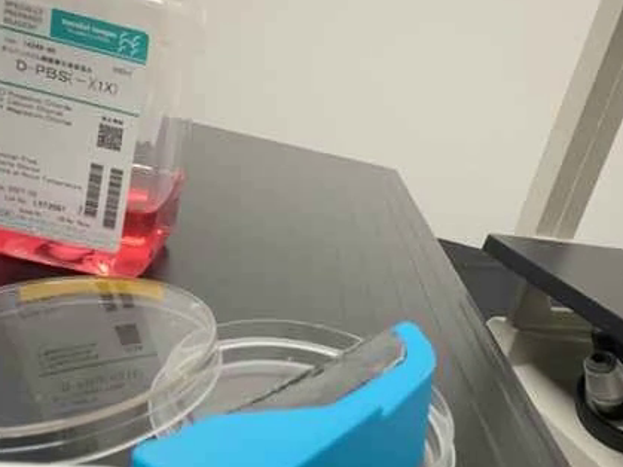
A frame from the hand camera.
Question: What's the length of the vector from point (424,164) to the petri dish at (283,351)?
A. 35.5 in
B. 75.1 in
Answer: A.

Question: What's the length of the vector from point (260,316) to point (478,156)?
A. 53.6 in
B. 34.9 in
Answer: B.

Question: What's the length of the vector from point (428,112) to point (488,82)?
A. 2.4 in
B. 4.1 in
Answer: B.

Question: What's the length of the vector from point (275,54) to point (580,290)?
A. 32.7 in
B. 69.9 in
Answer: A.

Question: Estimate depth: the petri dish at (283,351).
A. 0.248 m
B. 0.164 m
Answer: A.

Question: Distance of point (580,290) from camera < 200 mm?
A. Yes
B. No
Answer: B.

